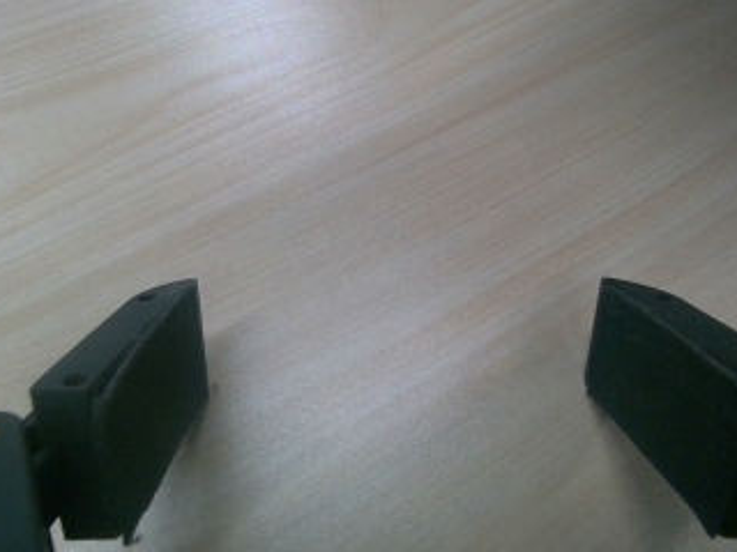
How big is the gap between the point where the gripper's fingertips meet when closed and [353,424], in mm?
32

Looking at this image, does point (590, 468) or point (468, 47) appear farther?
point (468, 47)

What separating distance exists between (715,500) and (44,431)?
93mm

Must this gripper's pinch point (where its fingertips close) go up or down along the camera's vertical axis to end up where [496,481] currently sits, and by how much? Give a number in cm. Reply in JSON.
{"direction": "down", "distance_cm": 4.2}

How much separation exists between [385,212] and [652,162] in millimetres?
89

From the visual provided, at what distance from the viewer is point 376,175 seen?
15.8cm

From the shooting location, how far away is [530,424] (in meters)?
0.126

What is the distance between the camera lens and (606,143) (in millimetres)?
168

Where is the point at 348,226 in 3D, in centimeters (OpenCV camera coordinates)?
(-0.6, -1.5, 15.0)

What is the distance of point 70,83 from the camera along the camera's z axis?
172 millimetres

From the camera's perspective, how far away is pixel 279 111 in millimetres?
168

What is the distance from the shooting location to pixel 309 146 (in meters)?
0.162

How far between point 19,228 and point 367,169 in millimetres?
107

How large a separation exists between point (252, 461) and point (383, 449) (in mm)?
32

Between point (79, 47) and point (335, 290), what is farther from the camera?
point (79, 47)

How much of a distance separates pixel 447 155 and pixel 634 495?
0.352 ft

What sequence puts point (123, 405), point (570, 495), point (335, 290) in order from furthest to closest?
point (335, 290) → point (570, 495) → point (123, 405)

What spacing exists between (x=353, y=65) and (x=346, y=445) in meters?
0.130

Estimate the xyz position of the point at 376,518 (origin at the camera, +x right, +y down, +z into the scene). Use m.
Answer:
(0.002, 0.056, 0.115)

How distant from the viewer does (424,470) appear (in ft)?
0.394

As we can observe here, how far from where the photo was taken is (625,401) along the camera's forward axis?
9.1 cm

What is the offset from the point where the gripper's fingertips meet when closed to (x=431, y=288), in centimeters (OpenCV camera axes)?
(1.3, -0.4, 2.8)

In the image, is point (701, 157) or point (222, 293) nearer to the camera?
point (222, 293)

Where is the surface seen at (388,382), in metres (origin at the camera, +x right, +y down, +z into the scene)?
(0.005, 0.028, 0.129)

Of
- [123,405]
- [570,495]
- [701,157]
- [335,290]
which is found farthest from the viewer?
[701,157]

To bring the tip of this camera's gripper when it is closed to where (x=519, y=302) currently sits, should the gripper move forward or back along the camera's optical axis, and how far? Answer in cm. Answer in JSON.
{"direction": "forward", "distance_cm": 2.7}

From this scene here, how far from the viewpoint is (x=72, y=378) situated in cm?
6.7
